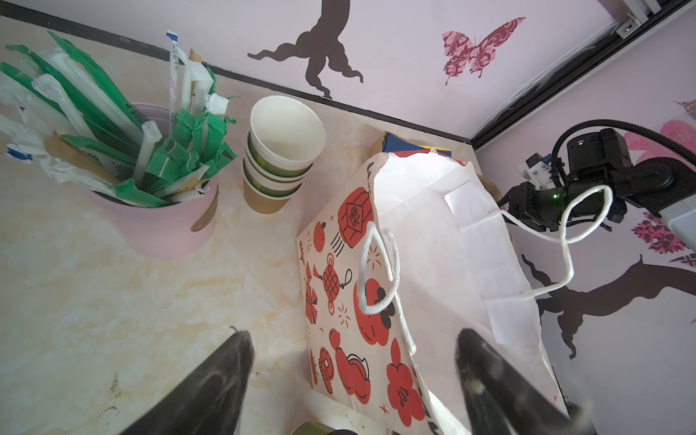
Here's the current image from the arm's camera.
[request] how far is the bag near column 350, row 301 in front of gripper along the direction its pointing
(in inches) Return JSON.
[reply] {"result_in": 4.8}
